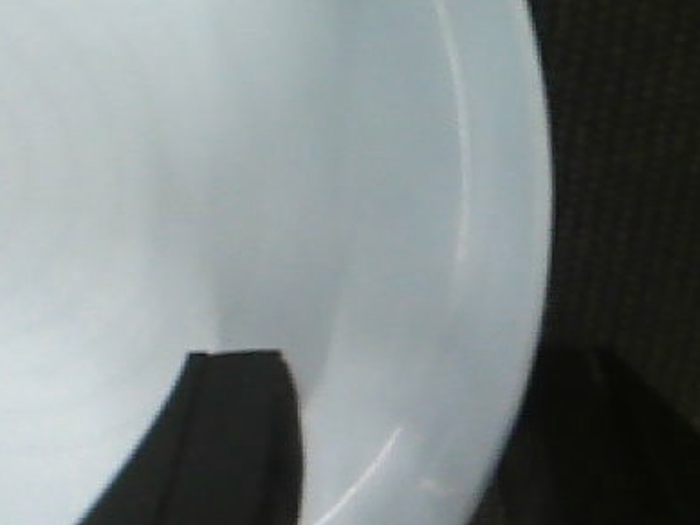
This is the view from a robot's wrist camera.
**Question:** What distance is the plate at x=136, y=92 from the camera at?
Options: 22.9 centimetres | 11.5 centimetres
**Answer:** 11.5 centimetres

**Question:** What distance is the spot at x=276, y=466 from the camera at?
Options: 14.2 centimetres | 9.4 centimetres
**Answer:** 9.4 centimetres

**Question:** What distance is the spot at x=489, y=374 from the camera at?
Options: 11.4 centimetres | 16.0 centimetres
**Answer:** 11.4 centimetres

